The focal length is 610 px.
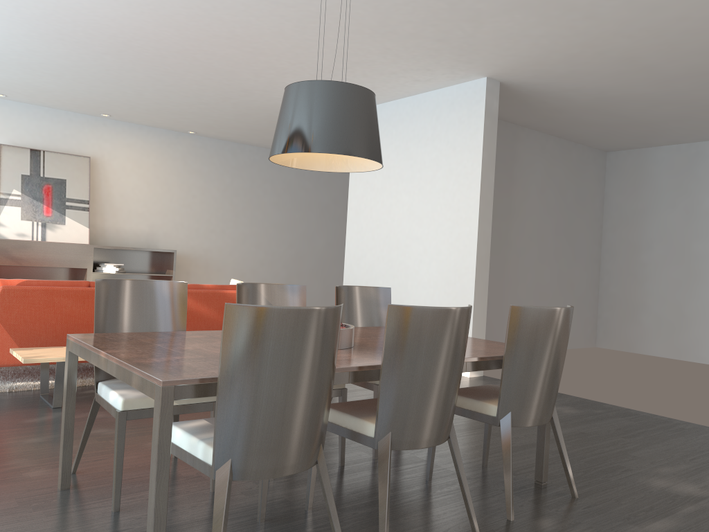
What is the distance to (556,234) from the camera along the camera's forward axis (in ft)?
29.9

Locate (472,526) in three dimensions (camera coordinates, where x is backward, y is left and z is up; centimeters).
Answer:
(-263, -51, -114)

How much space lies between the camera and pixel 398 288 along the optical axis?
7.33m

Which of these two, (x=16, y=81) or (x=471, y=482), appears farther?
(x=16, y=81)

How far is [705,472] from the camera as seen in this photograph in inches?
144

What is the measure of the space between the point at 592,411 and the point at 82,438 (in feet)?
13.0

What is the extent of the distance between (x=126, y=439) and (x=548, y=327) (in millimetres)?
2490

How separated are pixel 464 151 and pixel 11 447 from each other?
16.3 feet

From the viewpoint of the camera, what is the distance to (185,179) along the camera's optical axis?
10399mm

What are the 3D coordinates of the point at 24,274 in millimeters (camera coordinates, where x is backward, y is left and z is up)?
(-8325, 4474, -190)

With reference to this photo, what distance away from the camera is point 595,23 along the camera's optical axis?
4.91 metres

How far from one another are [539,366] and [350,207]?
5444 millimetres

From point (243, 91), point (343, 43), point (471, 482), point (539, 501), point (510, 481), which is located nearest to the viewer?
point (510, 481)

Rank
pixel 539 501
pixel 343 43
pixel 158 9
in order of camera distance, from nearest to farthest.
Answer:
pixel 539 501
pixel 158 9
pixel 343 43

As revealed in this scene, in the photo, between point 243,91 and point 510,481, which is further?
point 243,91

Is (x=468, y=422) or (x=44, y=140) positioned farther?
(x=44, y=140)

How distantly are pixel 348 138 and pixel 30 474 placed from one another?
223 cm

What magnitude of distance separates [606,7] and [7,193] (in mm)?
7838

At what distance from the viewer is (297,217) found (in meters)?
11.8

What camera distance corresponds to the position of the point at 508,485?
111 inches

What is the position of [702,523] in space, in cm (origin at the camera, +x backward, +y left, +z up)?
(-287, -162, -123)

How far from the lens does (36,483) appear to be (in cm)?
288

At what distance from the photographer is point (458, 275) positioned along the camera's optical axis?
6.59m
